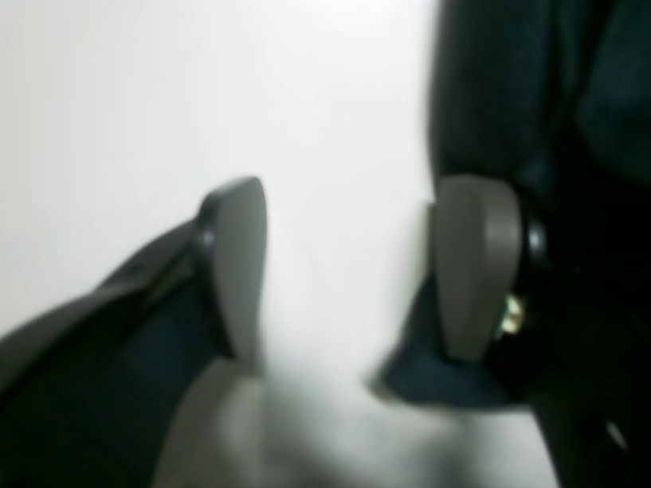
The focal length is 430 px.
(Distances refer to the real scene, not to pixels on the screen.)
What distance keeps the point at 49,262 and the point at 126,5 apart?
0.074 meters

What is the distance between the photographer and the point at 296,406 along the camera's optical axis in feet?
0.471

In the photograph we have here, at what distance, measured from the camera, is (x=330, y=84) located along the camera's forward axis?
11.5 centimetres

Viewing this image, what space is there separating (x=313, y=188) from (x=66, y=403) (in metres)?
0.079

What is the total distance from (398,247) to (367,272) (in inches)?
0.47

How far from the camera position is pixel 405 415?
145mm

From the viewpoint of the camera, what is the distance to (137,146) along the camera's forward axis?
0.121 metres

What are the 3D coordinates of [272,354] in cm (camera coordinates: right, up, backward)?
(-1.6, -3.5, -13.8)

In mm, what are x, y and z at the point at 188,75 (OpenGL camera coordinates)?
(-35, 44, -115)

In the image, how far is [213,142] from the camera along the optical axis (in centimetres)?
12.0

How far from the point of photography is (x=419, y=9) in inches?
4.29

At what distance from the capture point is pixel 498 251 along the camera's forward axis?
0.252 ft

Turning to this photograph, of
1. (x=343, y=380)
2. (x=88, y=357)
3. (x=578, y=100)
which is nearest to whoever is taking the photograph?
(x=88, y=357)

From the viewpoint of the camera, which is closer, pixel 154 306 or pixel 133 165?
pixel 154 306

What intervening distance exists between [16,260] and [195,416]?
0.071 meters

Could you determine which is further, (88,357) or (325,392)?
(325,392)

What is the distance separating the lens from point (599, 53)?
0.100 metres

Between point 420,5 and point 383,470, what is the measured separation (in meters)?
0.147

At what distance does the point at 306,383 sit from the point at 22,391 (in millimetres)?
96

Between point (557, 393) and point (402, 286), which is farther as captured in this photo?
point (402, 286)

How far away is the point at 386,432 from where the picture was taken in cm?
14.7

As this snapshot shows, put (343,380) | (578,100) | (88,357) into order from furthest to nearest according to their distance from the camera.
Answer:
1. (343,380)
2. (578,100)
3. (88,357)

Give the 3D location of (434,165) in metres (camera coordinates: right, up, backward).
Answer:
(0.031, 0.022, -0.121)
